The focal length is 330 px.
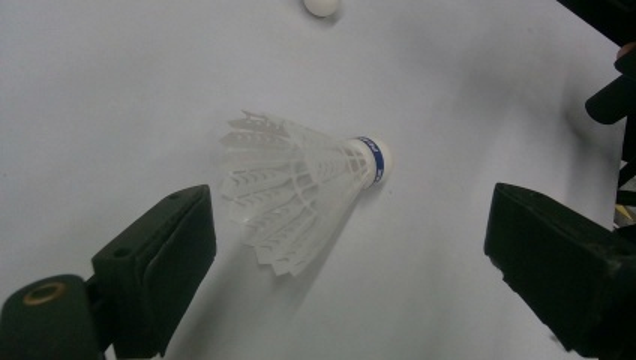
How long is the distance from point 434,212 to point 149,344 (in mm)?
155

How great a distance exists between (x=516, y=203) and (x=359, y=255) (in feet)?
0.289

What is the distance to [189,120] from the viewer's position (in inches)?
6.45

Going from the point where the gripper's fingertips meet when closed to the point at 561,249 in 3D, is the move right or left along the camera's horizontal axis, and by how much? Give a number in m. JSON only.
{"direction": "right", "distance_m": 0.042}

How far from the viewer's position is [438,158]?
0.659 ft

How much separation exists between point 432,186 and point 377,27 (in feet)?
0.417

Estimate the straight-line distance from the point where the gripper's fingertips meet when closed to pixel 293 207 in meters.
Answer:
0.052

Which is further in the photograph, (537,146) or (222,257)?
(537,146)

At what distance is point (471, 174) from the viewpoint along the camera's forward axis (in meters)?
0.203

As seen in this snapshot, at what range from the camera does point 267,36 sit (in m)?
0.203

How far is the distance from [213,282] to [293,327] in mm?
38

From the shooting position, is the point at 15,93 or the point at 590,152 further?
the point at 590,152

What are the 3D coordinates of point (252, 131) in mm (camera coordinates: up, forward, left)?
(26, 171, 34)

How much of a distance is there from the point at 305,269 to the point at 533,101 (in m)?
0.228

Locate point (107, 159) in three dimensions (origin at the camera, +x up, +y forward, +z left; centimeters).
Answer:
(0.9, 14.4, 9.4)

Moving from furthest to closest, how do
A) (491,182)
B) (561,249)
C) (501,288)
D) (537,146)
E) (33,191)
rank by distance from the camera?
(537,146), (491,182), (501,288), (33,191), (561,249)

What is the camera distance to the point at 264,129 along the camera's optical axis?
0.567ft

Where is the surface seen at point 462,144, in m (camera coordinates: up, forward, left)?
(0.023, 0.212, -0.094)

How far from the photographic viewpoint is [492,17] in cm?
28.9

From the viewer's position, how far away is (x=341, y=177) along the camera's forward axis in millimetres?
140

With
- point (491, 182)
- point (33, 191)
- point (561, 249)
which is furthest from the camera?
point (491, 182)

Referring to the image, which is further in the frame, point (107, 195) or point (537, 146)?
point (537, 146)

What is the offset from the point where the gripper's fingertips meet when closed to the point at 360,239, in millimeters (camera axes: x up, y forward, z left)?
(-22, 49, -12)

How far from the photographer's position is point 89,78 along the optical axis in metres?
0.158

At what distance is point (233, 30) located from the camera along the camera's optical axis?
197 mm

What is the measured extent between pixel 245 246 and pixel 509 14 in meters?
0.318

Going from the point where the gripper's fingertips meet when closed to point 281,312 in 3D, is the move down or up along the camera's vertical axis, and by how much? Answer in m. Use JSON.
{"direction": "down", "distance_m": 0.049}
